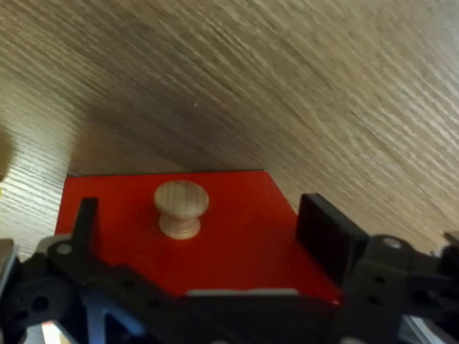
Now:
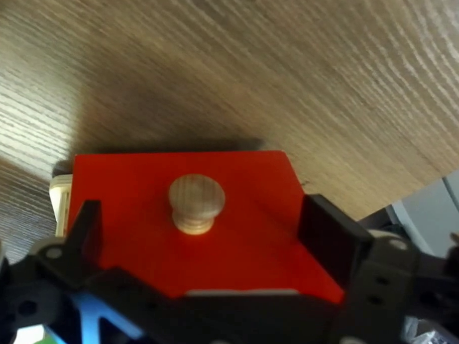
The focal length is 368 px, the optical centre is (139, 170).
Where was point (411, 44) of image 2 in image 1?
[339, 176]
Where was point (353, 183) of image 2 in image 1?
hidden
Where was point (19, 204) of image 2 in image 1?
hidden
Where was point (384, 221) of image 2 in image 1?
hidden
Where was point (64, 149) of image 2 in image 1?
hidden
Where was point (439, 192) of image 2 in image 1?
hidden
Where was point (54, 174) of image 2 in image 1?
hidden
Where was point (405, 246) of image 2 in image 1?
on the gripper
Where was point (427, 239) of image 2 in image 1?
hidden
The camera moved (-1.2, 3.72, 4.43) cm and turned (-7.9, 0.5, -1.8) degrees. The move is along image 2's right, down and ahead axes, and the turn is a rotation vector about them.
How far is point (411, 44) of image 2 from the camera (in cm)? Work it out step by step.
Same point in image 1: (339, 176)
Lens distortion: small
With the camera's turn undone = (339, 176) rotated by (7.9, -0.5, 1.8) degrees = (337, 131)
Disparity in y = 131 - 44 = 87 px
Pixels from centre = 131 - 170 = -39 px
Depth = (focal length · move down - pixels from centre · move ahead) / disparity = (368 · 3.72 - (-39) · 4.43) / 87 = (1368.96 - (-172.77)) / 87 = 1541.73 / 87 = 17.7 cm
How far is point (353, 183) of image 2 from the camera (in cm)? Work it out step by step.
Same point in image 1: hidden, so can't triangulate
Depth by eye ≈ 25.0 cm
